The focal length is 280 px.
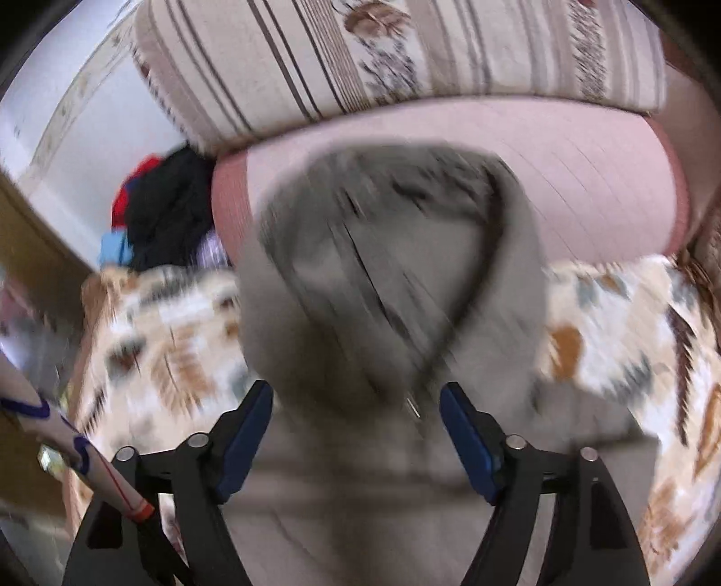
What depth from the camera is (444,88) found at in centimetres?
21.7

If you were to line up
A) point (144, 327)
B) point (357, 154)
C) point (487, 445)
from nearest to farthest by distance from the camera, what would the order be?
point (487, 445), point (357, 154), point (144, 327)

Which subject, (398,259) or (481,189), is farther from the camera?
(398,259)

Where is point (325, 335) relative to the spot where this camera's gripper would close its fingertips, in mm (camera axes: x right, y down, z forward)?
(-26, -17, 94)

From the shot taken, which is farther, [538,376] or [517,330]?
[538,376]

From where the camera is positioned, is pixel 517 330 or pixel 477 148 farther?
pixel 477 148

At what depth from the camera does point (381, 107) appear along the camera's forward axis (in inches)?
9.74

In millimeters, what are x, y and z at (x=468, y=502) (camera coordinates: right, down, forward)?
(96, 164, 181)

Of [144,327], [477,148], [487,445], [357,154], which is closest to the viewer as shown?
[487,445]

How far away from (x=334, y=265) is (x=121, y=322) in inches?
19.65

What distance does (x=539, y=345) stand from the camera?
20.5 centimetres

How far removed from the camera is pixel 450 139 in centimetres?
23.8

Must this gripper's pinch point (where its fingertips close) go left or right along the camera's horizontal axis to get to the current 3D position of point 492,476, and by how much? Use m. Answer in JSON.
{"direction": "right", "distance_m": 0.038}

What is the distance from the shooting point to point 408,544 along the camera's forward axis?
6.87 inches

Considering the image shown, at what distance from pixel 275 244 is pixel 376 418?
0.550 ft

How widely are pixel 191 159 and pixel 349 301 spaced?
1.335 ft

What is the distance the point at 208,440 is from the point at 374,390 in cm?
17.8

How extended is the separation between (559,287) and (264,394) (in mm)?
354

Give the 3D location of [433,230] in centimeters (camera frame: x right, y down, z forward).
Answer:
(7.1, -7.4, 24.1)

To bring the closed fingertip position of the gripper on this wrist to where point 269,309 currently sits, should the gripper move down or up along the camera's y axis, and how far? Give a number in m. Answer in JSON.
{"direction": "up", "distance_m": 0.037}

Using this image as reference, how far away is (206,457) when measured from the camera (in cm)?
6.6

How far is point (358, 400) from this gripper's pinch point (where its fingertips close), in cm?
11.1

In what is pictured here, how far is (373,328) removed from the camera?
24.5cm

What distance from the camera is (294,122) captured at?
10.13 inches

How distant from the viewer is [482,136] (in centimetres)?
23.0

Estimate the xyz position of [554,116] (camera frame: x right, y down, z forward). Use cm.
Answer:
(23.4, -23.0, 20.2)

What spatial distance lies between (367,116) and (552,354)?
0.334 meters
